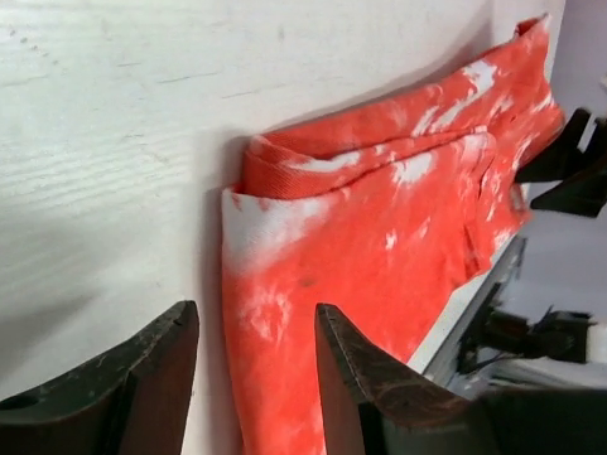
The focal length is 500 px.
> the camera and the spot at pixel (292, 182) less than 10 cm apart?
no
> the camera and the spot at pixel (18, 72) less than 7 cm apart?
no
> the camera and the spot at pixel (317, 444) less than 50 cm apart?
yes
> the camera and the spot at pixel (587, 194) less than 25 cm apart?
no
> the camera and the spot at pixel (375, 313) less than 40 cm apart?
yes
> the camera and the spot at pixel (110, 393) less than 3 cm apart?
no
